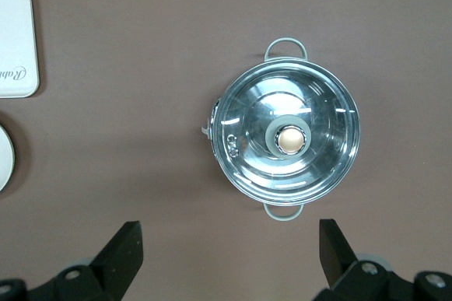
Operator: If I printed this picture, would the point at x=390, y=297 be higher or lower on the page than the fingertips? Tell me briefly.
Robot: In the picture, the point at x=390, y=297 appears lower than the fingertips.
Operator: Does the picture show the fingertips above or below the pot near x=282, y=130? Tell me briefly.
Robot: In the picture, the fingertips are below the pot near x=282, y=130.
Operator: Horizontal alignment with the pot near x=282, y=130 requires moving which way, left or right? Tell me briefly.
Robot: The pot near x=282, y=130 lies to the gripper's right.
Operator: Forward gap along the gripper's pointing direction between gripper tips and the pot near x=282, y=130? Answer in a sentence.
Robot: The fingertips would draw even with the pot near x=282, y=130 after a forward move of 28.5 centimeters.
